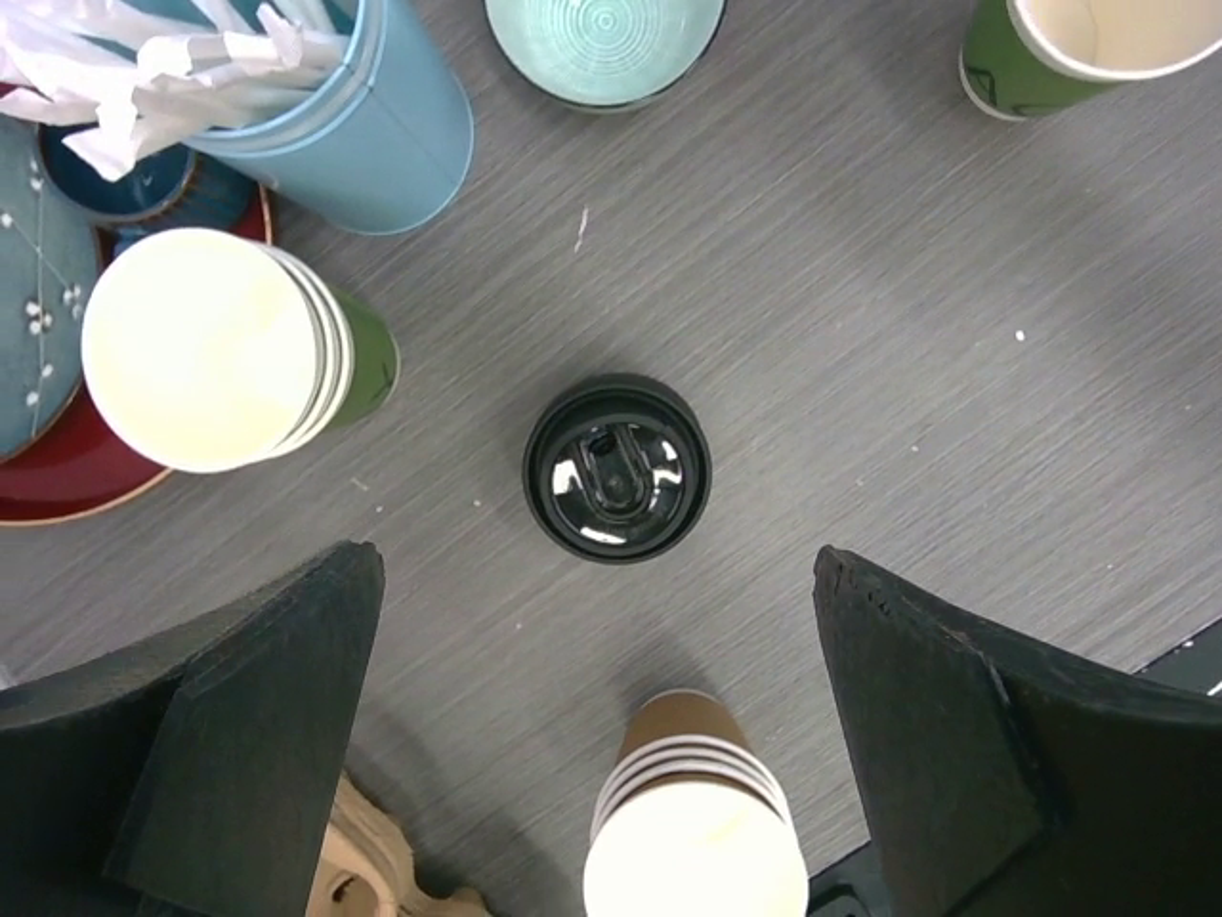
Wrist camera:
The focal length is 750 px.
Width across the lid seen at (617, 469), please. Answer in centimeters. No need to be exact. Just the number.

9

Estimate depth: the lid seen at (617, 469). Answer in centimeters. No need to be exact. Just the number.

34

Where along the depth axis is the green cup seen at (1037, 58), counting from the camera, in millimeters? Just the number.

284

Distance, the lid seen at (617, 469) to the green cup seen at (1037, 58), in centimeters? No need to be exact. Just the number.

23

